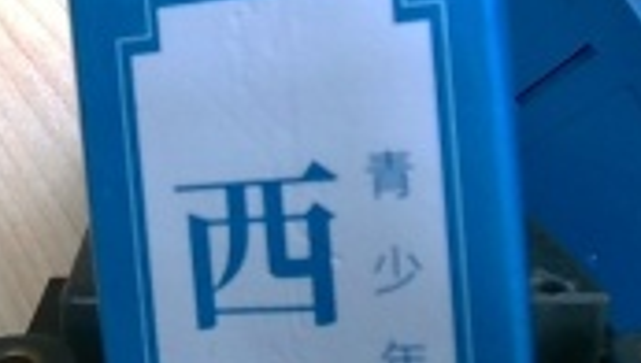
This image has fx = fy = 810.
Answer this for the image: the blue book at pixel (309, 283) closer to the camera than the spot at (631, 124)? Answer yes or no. Yes
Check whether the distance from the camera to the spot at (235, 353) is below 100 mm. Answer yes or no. Yes
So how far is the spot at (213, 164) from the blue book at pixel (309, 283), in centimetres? 1.3
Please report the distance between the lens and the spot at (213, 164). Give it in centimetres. 6.7
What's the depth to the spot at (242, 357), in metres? 0.069
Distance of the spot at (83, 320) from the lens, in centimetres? 7.8
